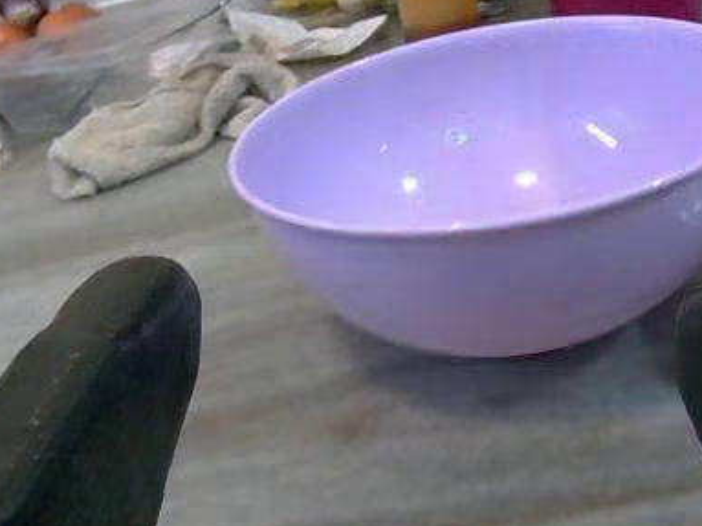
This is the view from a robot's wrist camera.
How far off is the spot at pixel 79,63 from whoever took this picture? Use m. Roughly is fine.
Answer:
~0.45 m
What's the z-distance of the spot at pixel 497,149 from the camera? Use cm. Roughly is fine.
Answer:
~25 cm
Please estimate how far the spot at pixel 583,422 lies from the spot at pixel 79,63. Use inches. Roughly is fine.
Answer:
~15 in
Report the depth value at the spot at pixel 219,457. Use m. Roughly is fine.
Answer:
~0.20 m
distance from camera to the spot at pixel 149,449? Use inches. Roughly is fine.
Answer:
~3 in
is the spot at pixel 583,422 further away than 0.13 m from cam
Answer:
yes
